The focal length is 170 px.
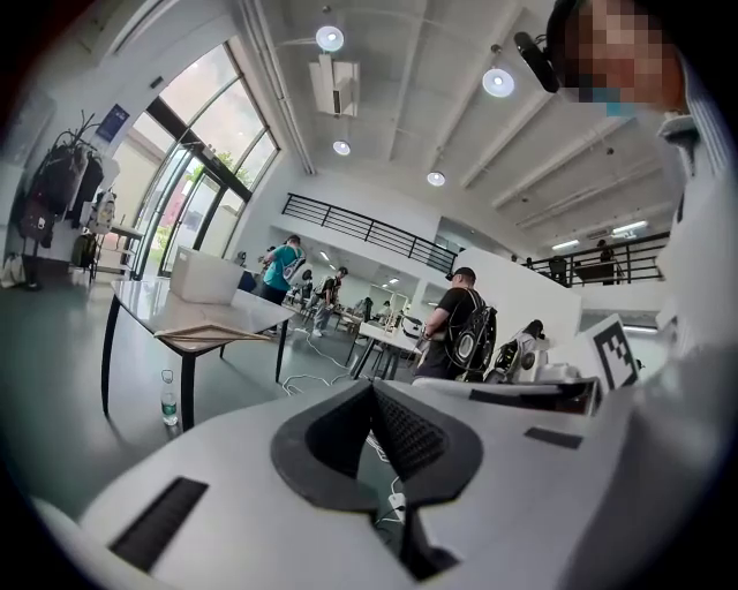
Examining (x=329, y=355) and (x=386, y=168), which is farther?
(x=386, y=168)

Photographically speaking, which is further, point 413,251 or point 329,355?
point 413,251

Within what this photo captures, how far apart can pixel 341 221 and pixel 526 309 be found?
5.296 meters

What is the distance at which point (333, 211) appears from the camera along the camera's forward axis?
533.2 centimetres

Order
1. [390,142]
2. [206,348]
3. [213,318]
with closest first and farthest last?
1. [206,348]
2. [213,318]
3. [390,142]

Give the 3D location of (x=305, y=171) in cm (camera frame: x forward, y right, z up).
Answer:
(530.6, -219.7, 444.4)

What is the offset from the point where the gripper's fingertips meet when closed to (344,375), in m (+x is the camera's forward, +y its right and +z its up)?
(2.137, -0.308, -1.062)

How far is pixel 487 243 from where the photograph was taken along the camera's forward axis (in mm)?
6062

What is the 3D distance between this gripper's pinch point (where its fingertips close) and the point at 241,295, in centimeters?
150.9

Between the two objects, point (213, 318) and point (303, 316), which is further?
point (303, 316)

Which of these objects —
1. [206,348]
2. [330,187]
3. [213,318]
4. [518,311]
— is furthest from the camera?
[330,187]

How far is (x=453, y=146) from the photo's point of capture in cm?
392.7

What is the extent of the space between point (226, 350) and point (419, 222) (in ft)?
19.474

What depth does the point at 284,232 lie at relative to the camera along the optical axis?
18.687 feet

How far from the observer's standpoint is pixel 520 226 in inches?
211.32

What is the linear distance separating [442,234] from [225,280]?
7.497m

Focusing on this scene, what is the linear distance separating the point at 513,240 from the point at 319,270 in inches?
327.99

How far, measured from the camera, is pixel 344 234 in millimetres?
5187

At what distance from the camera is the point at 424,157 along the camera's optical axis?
463.4 cm

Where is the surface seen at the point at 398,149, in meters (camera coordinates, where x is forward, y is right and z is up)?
(4.659, 1.056, 4.748)

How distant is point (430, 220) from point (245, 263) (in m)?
6.050

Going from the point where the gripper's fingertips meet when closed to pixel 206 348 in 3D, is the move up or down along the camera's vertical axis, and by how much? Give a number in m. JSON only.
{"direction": "down", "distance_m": 0.121}

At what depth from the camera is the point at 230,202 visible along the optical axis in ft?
11.105

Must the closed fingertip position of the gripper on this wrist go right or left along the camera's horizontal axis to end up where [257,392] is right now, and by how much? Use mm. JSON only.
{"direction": "left", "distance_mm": 919}

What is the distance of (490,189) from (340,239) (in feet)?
18.290

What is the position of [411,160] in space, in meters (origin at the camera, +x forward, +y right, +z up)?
(4.981, 1.537, 4.568)

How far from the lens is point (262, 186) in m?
3.950
